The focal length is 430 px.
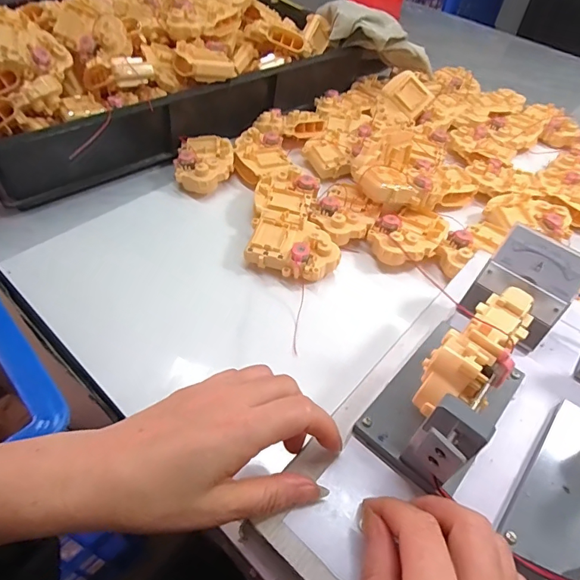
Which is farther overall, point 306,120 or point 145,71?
point 306,120

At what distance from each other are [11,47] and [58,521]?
1.620 ft

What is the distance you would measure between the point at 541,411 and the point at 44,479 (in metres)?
0.313

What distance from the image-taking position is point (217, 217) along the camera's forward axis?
0.521 meters

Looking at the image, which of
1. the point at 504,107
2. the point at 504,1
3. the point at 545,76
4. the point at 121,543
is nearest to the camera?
the point at 121,543

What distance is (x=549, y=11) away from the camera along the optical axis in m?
1.627

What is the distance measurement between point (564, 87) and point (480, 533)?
94.7 centimetres

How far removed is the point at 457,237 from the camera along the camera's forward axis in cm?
47.9

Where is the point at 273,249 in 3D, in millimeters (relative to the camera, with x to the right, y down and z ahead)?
(-17, -43, 449)

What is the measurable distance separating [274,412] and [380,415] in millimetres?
84

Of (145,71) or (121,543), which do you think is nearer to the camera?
(145,71)

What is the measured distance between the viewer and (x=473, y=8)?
5.955ft

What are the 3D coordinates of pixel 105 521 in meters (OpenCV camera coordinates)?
(-0.089, 0.112, 0.209)

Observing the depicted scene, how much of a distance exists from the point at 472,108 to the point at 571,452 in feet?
1.937

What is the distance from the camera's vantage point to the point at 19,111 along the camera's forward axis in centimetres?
46.3

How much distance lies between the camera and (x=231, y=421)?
0.759ft

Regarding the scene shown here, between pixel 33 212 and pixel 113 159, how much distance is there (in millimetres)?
112

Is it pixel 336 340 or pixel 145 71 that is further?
pixel 145 71

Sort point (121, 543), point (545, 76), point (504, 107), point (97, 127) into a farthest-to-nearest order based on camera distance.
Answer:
1. point (545, 76)
2. point (504, 107)
3. point (121, 543)
4. point (97, 127)

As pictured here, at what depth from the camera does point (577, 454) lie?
11.02 inches

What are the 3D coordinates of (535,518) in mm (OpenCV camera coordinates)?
(143, 134, 252)

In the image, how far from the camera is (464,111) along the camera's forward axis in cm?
68.9

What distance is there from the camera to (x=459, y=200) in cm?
57.7
